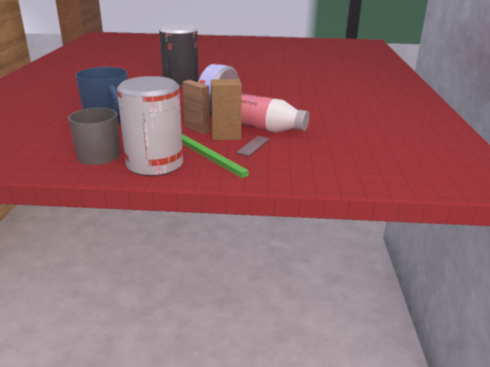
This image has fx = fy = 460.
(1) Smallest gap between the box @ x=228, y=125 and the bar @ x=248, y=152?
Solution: 1.9 cm.
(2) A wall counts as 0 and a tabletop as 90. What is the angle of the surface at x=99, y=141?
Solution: 2°.
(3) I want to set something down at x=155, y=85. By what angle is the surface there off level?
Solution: 0°.
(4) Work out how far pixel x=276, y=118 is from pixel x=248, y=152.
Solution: 8.3 cm.
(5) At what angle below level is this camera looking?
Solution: 28°.
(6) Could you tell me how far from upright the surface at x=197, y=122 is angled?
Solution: 0°.
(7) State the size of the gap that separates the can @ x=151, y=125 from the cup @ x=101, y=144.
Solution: 1.8 cm.
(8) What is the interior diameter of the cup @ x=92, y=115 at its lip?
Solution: 5.8 cm.
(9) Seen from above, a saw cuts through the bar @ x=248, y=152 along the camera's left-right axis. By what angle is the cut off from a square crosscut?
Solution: 27°.
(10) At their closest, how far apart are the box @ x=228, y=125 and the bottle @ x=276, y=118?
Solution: 0.6 cm.
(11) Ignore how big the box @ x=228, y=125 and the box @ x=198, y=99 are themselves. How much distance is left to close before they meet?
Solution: 0.5 cm.
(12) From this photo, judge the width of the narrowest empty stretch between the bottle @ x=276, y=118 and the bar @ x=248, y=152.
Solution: 2.0 cm.
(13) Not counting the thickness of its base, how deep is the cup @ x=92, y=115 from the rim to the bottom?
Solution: 5.1 cm.
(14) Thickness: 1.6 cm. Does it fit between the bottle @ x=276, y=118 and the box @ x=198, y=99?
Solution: Yep.
